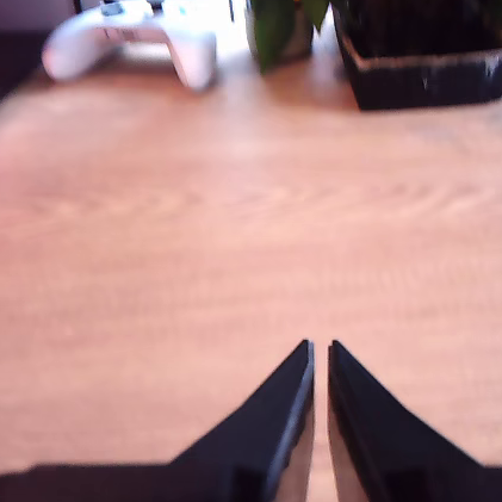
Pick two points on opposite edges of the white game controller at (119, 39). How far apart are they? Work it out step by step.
Actual span ≈ 14.5 cm
Edge pixels: (52, 34), (214, 47)
Span in pixels = sqrt((214 - 52)^2 + (47 - 34)^2) = 163 px
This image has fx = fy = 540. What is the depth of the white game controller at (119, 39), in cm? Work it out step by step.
Depth = focal length * actual span / span in pixels = 540 * 14.5 / 163 = 48.0 cm
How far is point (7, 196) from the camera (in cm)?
36.0
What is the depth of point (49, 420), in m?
0.233
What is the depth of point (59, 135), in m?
0.419
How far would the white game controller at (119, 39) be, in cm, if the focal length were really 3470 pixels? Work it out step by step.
Depth = focal length * actual span / span in pixels = 3470 * 14.5 / 163 = 308.7 cm
